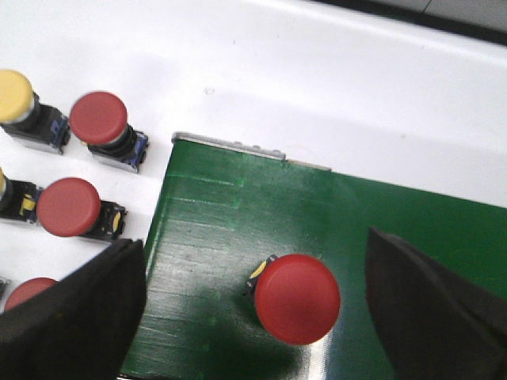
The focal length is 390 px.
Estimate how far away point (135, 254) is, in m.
0.105
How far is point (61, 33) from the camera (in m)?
0.363
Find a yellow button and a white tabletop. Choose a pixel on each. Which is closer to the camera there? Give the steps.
Yellow button: at (14, 95), depth ≈ 26.1 cm
White tabletop: at (333, 88), depth ≈ 36.3 cm
Depths: 26.1 < 36.3
Answer: yellow button
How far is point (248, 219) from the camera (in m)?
0.255
